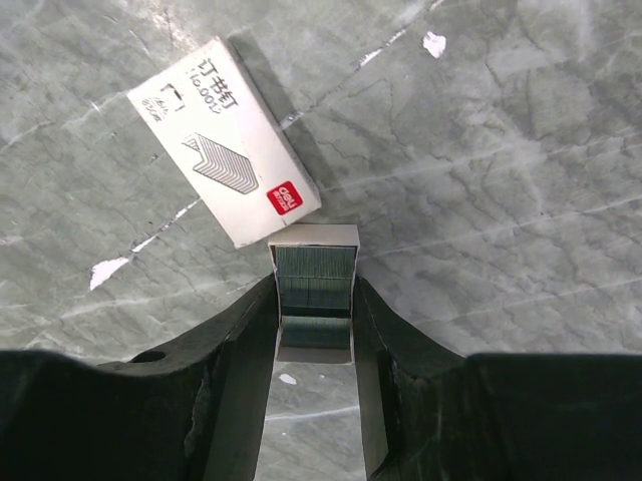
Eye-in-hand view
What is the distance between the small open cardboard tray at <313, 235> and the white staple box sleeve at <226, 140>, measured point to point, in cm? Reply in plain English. The small open cardboard tray at <313, 235> and the white staple box sleeve at <226, 140> sit about 4.2 cm from each other.
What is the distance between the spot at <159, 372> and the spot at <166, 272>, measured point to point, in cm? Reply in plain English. The spot at <159, 372> and the spot at <166, 272> sit about 9.4 cm from each other.
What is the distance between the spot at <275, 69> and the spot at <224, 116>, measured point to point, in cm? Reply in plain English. The spot at <275, 69> and the spot at <224, 116> sit about 2.3 cm from each other.
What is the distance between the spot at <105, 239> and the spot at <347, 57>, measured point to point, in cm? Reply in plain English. The spot at <105, 239> and the spot at <347, 57> sit about 10.7 cm from each other.
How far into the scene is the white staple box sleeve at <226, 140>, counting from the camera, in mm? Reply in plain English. Along the camera's viewing axis, the white staple box sleeve at <226, 140> is 110 mm out.
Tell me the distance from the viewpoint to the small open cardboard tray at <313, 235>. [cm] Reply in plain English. Looking through the camera, the small open cardboard tray at <313, 235> is about 13.1 cm away.
